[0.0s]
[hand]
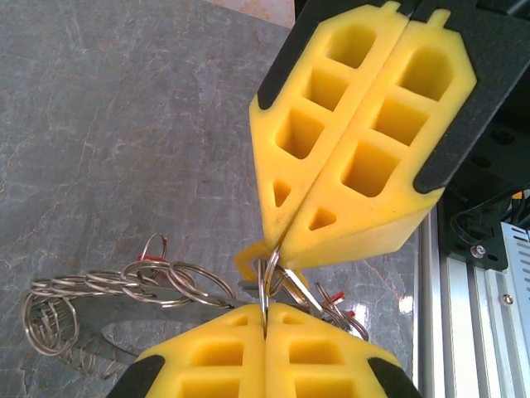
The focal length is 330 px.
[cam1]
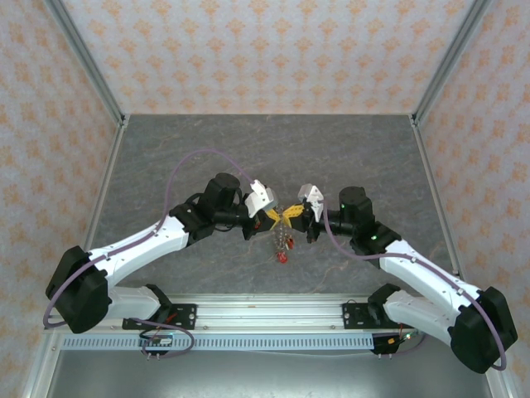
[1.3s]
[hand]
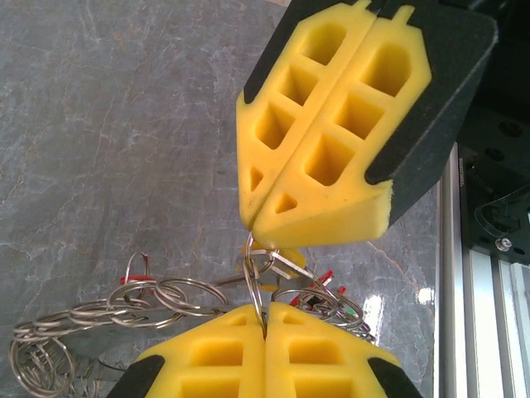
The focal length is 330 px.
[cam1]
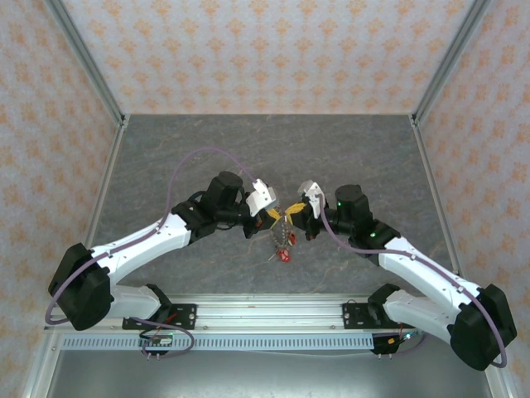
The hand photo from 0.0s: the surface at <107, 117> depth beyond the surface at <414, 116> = 29.5 centimeters
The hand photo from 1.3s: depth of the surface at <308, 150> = 8.2 centimeters
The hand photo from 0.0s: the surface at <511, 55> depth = 6.5 centimeters
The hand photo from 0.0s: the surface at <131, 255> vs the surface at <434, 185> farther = the surface at <131, 255>
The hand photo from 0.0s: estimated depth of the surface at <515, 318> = 31.0 centimeters
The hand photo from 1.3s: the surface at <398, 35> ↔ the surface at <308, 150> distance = 3.3 centimeters
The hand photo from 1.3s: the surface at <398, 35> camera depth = 7.3 centimeters
